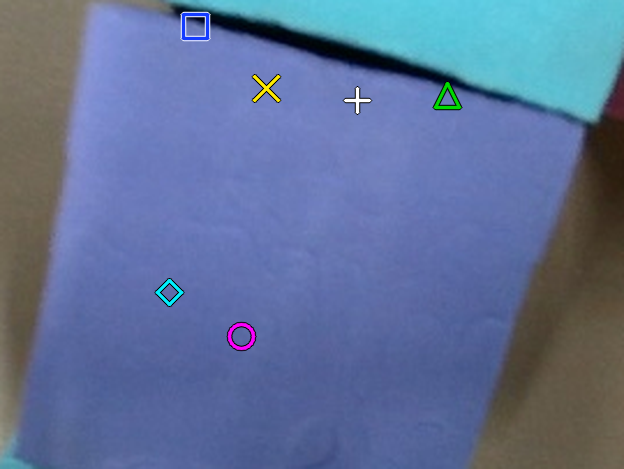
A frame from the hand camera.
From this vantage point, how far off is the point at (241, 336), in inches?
4.3
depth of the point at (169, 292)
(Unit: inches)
4.3
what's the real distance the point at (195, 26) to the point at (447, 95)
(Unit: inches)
1.2
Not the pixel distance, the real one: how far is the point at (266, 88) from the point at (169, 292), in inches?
1.1
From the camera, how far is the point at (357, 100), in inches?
4.1
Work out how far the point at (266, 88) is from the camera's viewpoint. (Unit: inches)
4.1
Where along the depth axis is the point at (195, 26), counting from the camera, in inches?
4.0
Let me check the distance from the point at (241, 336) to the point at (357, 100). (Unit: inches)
1.2
